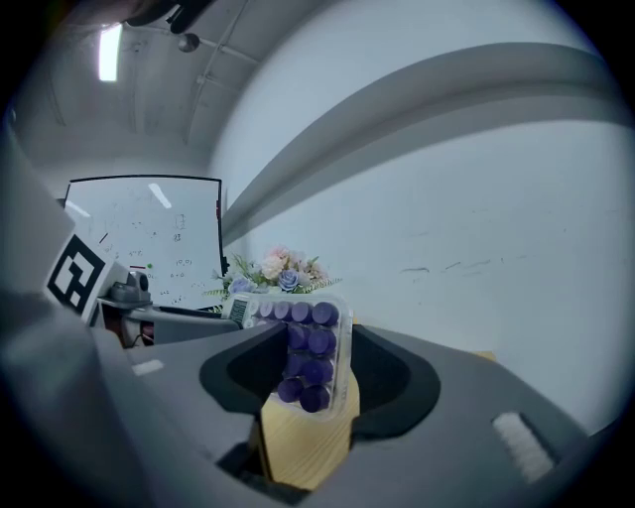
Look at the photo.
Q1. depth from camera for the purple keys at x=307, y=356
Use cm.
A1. 9.3 cm

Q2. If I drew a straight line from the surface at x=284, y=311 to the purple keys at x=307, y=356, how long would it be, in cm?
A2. 3.7 cm

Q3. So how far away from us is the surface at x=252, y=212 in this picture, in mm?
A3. 996 mm

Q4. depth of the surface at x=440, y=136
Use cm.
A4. 28.5 cm

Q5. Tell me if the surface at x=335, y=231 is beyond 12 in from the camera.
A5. Yep

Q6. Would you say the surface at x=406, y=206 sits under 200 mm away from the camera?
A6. Nope

